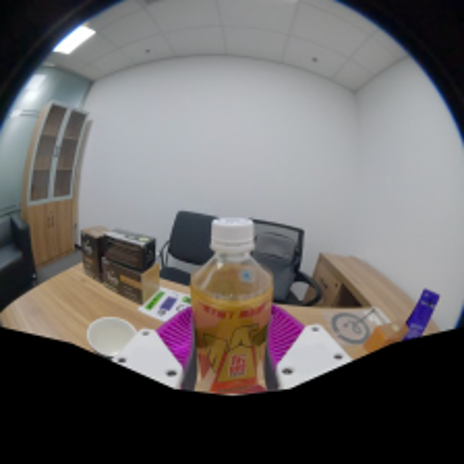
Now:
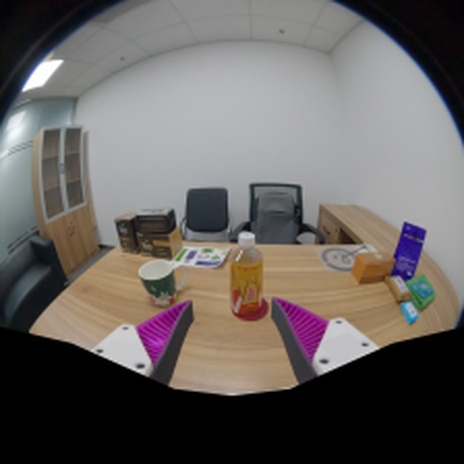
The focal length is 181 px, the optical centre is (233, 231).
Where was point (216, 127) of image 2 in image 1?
[223, 148]
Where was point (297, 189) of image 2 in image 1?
[299, 233]
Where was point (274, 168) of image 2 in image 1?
[276, 206]
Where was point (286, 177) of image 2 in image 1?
[287, 217]
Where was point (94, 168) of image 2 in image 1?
[87, 162]
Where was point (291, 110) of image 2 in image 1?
[305, 146]
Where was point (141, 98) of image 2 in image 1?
[153, 99]
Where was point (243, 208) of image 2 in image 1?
hidden
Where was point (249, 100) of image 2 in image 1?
[265, 126]
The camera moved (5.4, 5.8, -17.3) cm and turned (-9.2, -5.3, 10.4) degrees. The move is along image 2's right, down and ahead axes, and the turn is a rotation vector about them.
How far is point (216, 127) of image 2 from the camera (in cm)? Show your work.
In image 1: (223, 148)
Lens distortion: too large to triangulate
Depth by eye: about 148.1 cm
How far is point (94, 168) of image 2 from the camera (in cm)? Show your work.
In image 1: (87, 162)
Lens distortion: too large to triangulate
Depth by eye: about 173.2 cm
